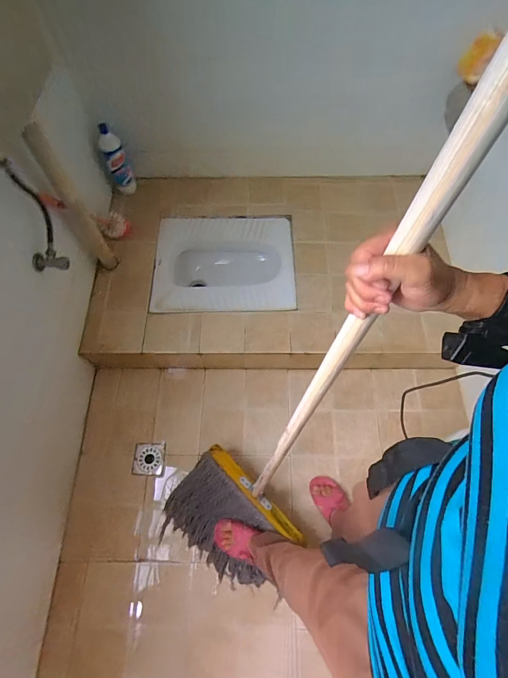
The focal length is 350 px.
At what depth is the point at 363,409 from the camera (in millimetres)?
1182

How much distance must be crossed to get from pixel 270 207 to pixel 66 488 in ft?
3.927

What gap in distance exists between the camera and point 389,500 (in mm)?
348

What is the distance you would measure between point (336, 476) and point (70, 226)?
113.6cm

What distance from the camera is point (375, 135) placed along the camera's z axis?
3.938ft

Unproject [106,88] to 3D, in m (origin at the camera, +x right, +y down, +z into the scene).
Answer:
(-0.457, -0.776, 1.089)

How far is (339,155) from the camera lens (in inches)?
51.54

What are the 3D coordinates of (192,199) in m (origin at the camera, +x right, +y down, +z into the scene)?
(-0.237, -0.538, 1.358)

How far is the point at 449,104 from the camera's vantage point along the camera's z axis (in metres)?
1.090

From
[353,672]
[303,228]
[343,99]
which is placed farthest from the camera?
[303,228]

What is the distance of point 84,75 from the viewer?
39.62 inches

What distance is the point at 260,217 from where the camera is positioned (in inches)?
53.71

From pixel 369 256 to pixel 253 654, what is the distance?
110.8 cm

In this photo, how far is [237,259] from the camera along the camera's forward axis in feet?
4.600

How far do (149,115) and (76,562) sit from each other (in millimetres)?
1413

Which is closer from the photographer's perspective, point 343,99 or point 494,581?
point 494,581

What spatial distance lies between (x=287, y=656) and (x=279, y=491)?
1.319ft

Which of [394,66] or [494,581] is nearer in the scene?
[494,581]

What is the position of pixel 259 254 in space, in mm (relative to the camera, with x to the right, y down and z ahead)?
(22, -339, 1402)

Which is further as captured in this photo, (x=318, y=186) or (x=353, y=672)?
(x=318, y=186)

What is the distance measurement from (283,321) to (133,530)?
2.618 feet

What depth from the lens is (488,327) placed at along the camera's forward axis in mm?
338

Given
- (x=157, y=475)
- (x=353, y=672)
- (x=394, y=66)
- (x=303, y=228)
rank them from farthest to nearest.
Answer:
1. (x=303, y=228)
2. (x=157, y=475)
3. (x=394, y=66)
4. (x=353, y=672)
